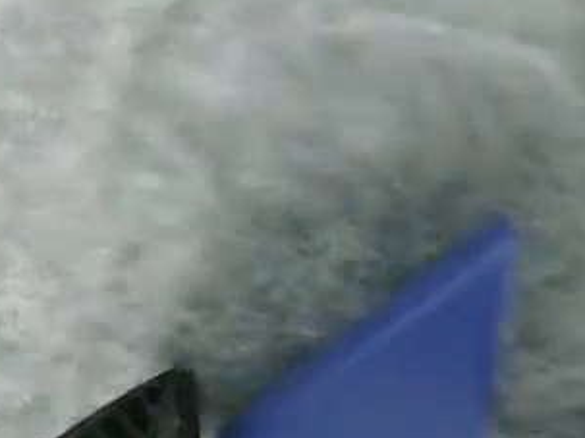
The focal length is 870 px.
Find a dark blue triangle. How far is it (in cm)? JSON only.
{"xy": [396, 423], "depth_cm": 11.0}
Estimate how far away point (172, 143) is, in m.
0.10
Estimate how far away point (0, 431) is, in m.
0.12
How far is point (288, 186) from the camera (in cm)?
10.5
